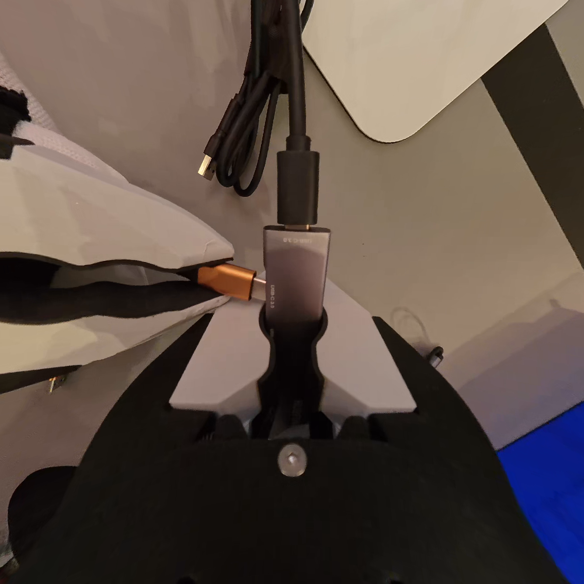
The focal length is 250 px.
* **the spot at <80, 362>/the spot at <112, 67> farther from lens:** the spot at <112, 67>
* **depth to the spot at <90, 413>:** 21.8cm
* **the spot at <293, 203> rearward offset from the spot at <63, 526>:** 3.1cm
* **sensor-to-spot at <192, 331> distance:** 8.6cm
